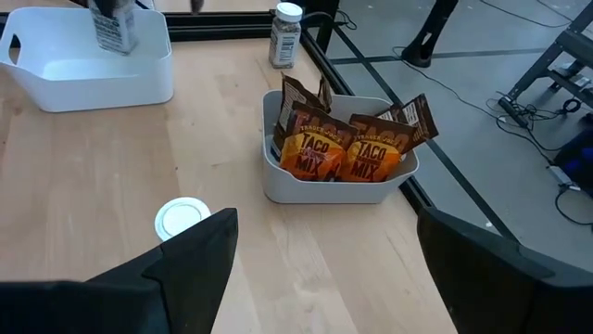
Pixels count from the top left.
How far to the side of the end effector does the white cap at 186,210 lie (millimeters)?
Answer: I'd say 104 millimeters left.
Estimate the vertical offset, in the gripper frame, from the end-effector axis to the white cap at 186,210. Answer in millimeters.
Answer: Move 65 millimeters down.
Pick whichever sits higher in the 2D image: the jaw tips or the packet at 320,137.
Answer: The packet at 320,137 is higher in the 2D image.
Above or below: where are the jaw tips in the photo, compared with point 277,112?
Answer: In the photo, the jaw tips are below point 277,112.
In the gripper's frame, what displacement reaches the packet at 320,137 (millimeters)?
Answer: Move the gripper 15 millimeters right, 35 millimeters down and 248 millimeters forward.
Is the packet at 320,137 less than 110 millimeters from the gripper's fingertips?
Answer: no
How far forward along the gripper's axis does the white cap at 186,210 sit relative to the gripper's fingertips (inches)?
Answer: I'd say 5.0 inches.
